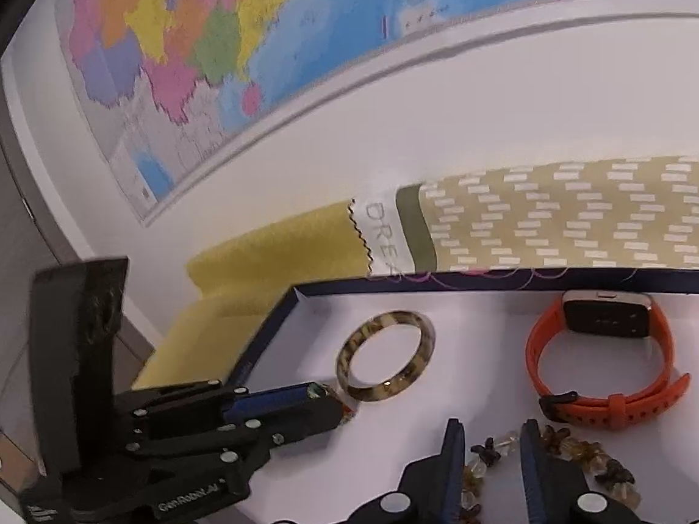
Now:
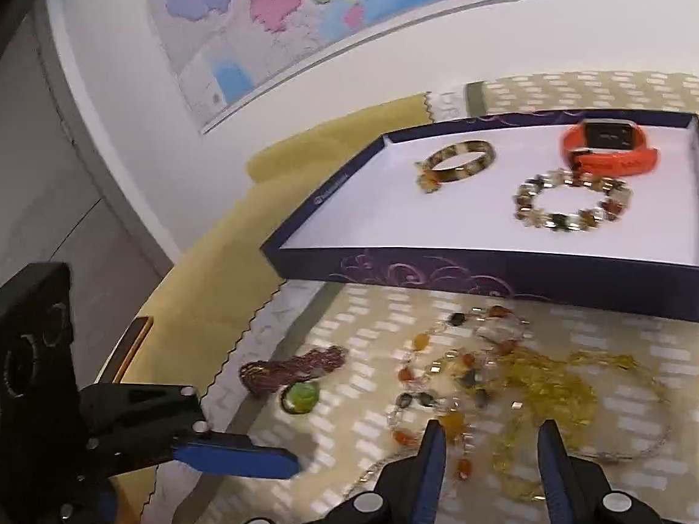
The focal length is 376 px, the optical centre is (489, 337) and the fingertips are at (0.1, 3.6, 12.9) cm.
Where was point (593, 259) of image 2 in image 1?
out of view
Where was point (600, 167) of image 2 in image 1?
[592, 424]
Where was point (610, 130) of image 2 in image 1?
[613, 314]
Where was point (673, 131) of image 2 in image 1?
out of view
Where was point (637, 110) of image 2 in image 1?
[654, 266]
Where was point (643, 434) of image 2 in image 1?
out of view
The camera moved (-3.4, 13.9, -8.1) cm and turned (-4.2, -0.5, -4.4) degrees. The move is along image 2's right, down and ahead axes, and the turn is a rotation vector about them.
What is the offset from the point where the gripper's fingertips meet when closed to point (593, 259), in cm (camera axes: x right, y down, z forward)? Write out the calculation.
In image 1: out of view, so can't triangulate
Depth by eye ≈ 14.3 cm
Right of the camera ≈ 4.1 cm
Down from the camera ≈ -3.1 cm
Offset = (right, down, depth) - fingertips = (4.1, -3.1, 14.3) - (0.1, 3.6, 12.9) = (4.0, -6.7, 1.4) cm
Between the fingers? no
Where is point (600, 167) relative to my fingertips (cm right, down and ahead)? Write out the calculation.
In image 1: (592, 424)
Lens distortion: too large to triangulate
Depth by eye ≈ 22.4 cm
Right of the camera ≈ 7.4 cm
Down from the camera ≈ -11.3 cm
Offset = (right, down, depth) - fingertips = (7.4, -11.3, 22.4) - (0.1, 3.6, 12.9) = (7.3, -14.9, 9.5) cm
Between the fingers? no
